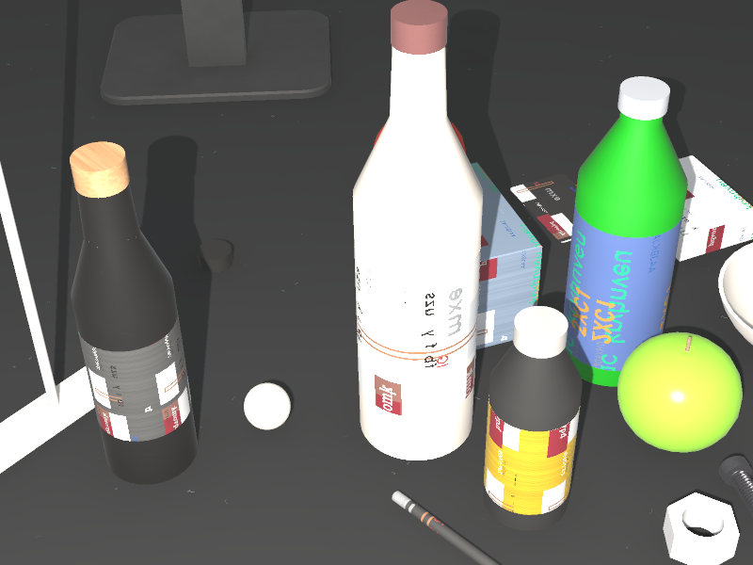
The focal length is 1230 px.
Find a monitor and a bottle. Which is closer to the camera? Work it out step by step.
Monitor: pixel (217, 56), depth ≈ 119.4 cm
Bottle: pixel (129, 328), depth ≈ 71.2 cm
Comparison: 71.2 < 119.4
Closer to the camera: bottle
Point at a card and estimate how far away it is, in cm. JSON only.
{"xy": [551, 203], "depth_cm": 102.8}
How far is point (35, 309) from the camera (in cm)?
78.2
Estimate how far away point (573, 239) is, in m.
0.815
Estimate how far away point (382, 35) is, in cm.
126.6
